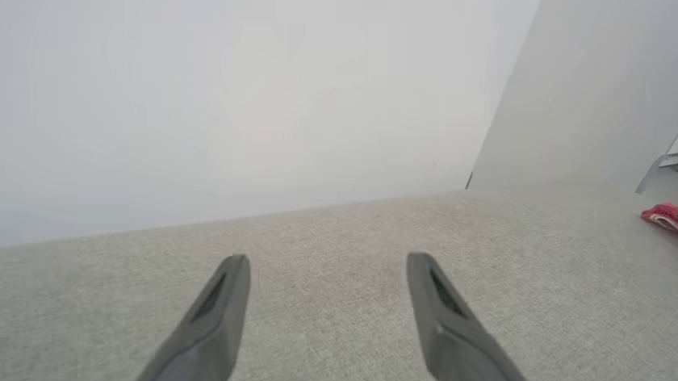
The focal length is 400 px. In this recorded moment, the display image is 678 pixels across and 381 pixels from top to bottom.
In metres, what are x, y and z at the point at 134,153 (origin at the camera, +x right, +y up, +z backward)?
(-0.203, 0.036, -0.384)

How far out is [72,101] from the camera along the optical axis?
1.094 feet

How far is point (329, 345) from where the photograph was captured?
194 mm

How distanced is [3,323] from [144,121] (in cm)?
23.6

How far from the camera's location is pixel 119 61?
33.9 centimetres

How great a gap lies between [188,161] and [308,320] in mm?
275

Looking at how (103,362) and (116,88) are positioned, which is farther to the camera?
(116,88)

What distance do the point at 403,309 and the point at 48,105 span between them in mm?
333

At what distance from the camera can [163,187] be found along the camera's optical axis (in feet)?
1.364

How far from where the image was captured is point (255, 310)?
0.681 ft

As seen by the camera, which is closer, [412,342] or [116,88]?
[412,342]

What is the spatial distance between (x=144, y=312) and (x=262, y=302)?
6.0cm

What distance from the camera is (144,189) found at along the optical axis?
0.405 meters

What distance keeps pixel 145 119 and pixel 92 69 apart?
0.205ft

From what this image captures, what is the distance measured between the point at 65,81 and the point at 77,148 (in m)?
0.062

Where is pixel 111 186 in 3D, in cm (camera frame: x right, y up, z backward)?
(-22.8, 0.4, -38.6)

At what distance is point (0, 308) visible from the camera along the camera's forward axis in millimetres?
188

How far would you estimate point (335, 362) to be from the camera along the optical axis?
0.187 m

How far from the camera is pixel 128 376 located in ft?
0.547

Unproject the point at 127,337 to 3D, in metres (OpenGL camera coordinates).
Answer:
(-0.102, -0.071, -0.184)
